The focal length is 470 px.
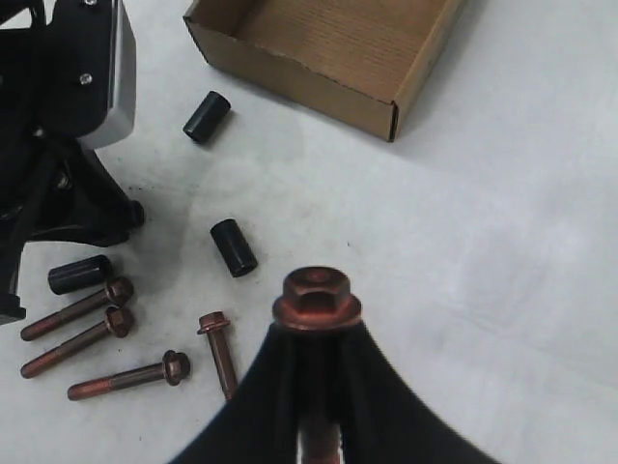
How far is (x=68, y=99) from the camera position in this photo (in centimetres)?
18.0

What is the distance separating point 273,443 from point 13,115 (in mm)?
161

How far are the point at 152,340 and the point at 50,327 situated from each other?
62mm

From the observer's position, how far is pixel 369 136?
30.1 cm

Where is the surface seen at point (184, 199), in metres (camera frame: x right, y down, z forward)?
(-0.082, -0.008, 0.305)

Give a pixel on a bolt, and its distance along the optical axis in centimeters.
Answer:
[318, 295], 10.0 centimeters

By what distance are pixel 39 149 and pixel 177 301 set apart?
0.13 m

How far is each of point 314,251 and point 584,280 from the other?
0.15 meters

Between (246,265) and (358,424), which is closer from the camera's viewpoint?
(358,424)

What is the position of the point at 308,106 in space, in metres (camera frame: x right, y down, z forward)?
(-0.002, -0.068, 0.310)

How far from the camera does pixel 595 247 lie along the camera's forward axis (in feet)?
0.87

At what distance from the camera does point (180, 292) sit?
0.958 ft

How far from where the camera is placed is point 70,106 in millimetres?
179

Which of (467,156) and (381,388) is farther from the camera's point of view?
(467,156)

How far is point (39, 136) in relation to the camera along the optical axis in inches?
7.12

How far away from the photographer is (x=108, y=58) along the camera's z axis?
180 millimetres

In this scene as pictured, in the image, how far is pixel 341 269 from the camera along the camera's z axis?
0.930 feet

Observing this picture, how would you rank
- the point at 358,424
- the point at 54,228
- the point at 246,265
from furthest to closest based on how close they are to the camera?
the point at 246,265 → the point at 54,228 → the point at 358,424
